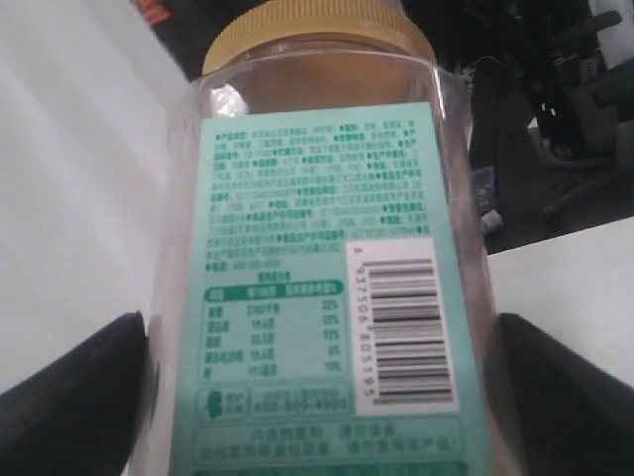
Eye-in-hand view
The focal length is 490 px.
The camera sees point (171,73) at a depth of 0.89 m.
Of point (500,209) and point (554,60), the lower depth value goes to point (554,60).
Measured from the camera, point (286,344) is 0.09 m away.
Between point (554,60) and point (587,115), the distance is 0.19 m.
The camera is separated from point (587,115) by 1.44 m.
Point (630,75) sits 1.34 m from the camera.
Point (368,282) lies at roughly 0.09 m from the camera.
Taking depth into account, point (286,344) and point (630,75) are 1.57 m apart.
